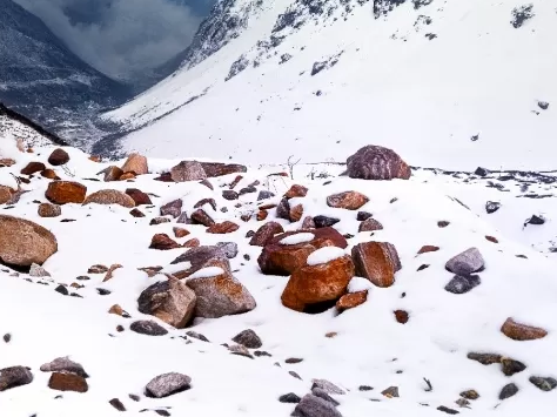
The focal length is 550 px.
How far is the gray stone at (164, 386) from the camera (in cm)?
451.6
